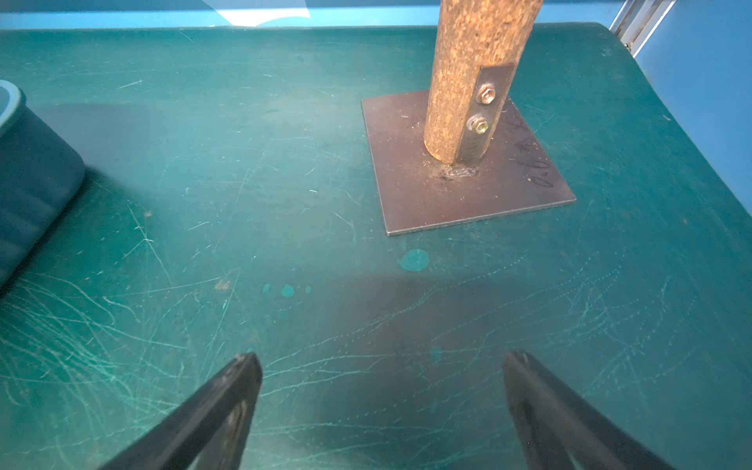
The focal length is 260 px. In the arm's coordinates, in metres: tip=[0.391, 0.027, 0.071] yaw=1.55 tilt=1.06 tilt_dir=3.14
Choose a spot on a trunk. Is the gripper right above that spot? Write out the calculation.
Trunk: at (467, 80)
Spot straight below the gripper: (379, 389)
Error right in the image ≈ 0.056 m
Error up in the image ≈ 0.148 m
Image right, in the arm's axes = (cos(yaw), sin(yaw)) = (cos(1.55), sin(1.55)) = (0.021, 1.000)
Image up, in the arm's axes = (-sin(yaw), cos(yaw)) = (-1.000, 0.021)
Move = error right · image right + error up · image up = 0.056 · (0.021, 1.000) + 0.148 · (-1.000, 0.021) = (-0.147, 0.059) m
Goal = tip + move = (0.391, 0.027) + (-0.147, 0.059) = (0.244, 0.086) m
Length of the move = √((-0.147)² + 0.059²) = 0.158 m
Lined up (within 0.02 m)? 0.158 ≥ 0.02, so no
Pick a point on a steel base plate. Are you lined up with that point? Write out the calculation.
Steel base plate: at (406, 183)
Spot straight below the gripper: (379, 389)
Error right in the image ≈ 0.022 m
Error up in the image ≈ 0.136 m
Image right, in the arm's axes = (cos(yaw), sin(yaw)) = (cos(1.55), sin(1.55)) = (0.021, 1.000)
Image up, in the arm's axes = (-sin(yaw), cos(yaw)) = (-1.000, 0.021)
Move = error right · image right + error up · image up = 0.022 · (0.021, 1.000) + 0.136 · (-1.000, 0.021) = (-0.136, 0.025) m
Goal = tip + move = (0.391, 0.027) + (-0.136, 0.025) = (0.255, 0.052) m
Length of the move = √((-0.136)² + 0.025²) = 0.138 m
Lined up (within 0.02 m)? 0.138 ≥ 0.02, so no
